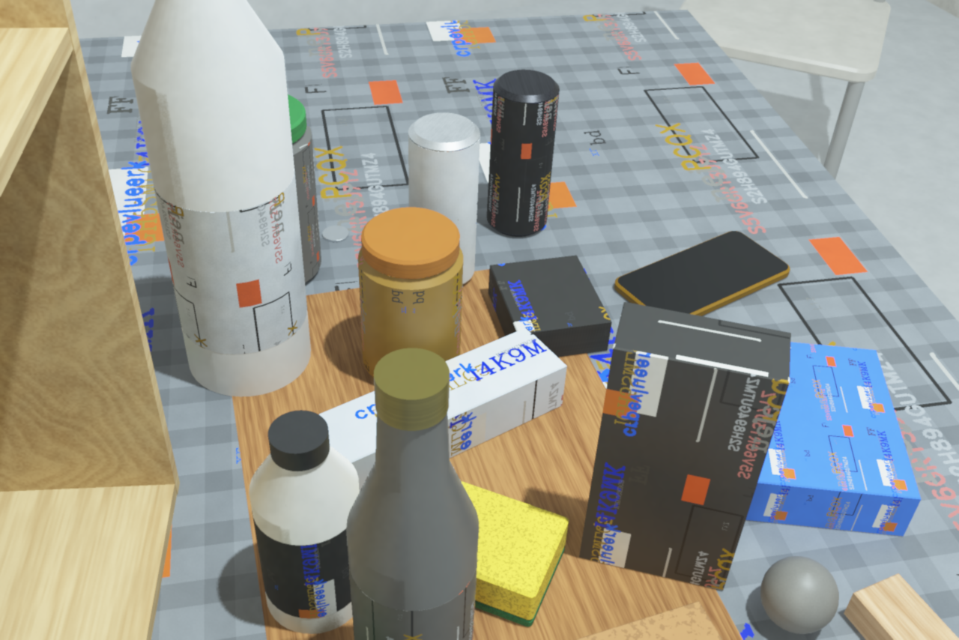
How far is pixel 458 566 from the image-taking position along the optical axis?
0.444 m

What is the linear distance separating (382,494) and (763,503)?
303 millimetres

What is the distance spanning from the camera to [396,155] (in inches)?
38.27

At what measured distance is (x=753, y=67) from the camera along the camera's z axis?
3.087 meters

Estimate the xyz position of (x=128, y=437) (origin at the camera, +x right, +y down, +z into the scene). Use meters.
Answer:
(-0.210, 0.070, 0.608)

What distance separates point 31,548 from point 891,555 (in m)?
0.519

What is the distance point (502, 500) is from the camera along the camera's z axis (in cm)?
61.0

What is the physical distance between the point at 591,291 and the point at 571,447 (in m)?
0.139

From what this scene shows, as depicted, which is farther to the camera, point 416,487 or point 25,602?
point 25,602

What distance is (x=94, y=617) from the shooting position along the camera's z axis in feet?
1.845

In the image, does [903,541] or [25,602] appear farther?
[903,541]

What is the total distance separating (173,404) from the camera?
705mm

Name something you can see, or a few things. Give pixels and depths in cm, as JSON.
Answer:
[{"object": "box", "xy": [682, 442], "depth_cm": 53.6}, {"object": "can", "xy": [521, 151], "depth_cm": 81.7}]

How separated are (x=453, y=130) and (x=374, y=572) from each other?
1.286ft

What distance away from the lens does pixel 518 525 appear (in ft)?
1.953

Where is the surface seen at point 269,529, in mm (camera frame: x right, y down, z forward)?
(-107, 107, 518)

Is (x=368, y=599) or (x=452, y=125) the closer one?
(x=368, y=599)

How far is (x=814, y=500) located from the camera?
627mm
